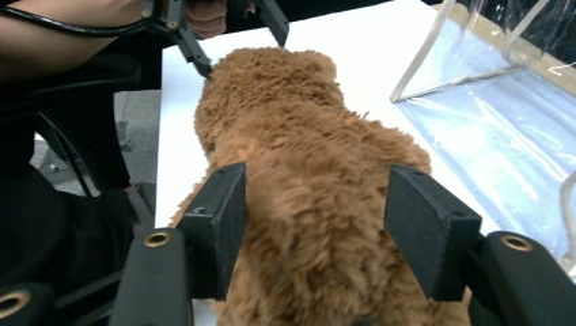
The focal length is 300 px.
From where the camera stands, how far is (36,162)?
1338 mm

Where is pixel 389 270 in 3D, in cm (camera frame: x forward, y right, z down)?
(13.9, 4.8, 5.1)

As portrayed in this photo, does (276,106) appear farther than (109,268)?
No

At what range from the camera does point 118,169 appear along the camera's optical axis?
21.48 inches

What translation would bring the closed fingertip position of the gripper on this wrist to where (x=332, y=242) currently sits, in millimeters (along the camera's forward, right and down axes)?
(16, 10, 28)

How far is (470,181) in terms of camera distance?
289mm

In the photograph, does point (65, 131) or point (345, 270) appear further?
point (65, 131)

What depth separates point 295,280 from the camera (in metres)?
0.125

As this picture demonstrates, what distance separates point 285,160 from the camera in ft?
0.497

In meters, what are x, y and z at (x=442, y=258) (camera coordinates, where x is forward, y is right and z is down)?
(0.072, 0.038, 0.024)

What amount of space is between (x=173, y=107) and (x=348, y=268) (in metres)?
0.360

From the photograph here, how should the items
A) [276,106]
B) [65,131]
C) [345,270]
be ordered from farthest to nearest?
[65,131] → [276,106] → [345,270]

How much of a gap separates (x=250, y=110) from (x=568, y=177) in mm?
308

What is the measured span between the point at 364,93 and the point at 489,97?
155 mm

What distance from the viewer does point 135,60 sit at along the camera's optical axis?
17.79 inches

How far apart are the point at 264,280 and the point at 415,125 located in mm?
289

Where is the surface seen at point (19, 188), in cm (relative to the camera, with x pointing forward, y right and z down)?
(31.1, -28.4, 2.7)

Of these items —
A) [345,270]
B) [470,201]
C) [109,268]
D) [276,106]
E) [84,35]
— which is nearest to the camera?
[345,270]

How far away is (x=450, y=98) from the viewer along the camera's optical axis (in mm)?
375

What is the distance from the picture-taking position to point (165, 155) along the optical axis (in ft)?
1.147

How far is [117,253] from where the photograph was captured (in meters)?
0.344

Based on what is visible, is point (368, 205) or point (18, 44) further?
point (18, 44)

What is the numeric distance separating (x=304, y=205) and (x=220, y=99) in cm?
13.4

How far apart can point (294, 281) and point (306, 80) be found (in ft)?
0.520

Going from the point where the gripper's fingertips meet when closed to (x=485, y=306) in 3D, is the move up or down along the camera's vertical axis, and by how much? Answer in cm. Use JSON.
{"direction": "down", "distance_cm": 2.5}

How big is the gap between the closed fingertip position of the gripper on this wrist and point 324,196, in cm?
2.4

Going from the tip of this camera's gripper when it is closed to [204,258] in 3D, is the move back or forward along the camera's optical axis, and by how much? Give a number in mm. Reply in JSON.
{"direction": "back", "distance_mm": 41}
